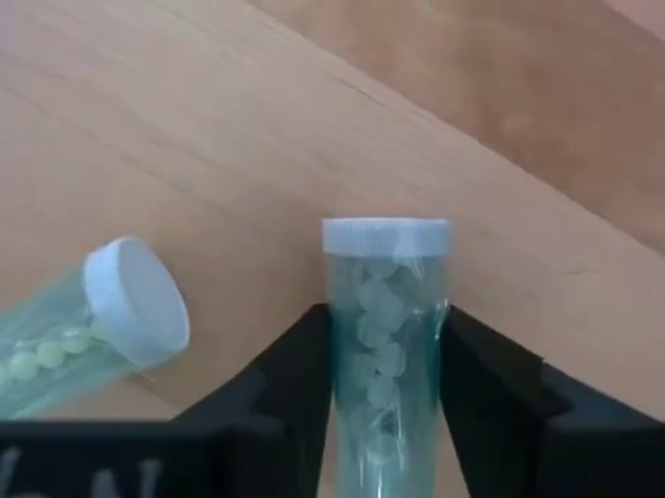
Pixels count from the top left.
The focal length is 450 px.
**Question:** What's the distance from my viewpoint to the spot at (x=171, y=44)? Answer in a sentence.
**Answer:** From the lens, the spot at (x=171, y=44) is about 10.1 centimetres away.

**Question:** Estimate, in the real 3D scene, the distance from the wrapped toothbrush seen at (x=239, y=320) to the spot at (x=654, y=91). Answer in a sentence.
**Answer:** I don't see the wrapped toothbrush anywhere in the frame.

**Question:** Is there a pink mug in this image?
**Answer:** no

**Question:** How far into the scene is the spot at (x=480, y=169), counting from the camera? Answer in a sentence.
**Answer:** Along the camera's viewing axis, the spot at (x=480, y=169) is 10.4 centimetres out.

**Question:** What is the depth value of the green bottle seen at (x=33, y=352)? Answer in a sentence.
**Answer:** The photo places the green bottle seen at (x=33, y=352) at a depth of 9.0 centimetres.

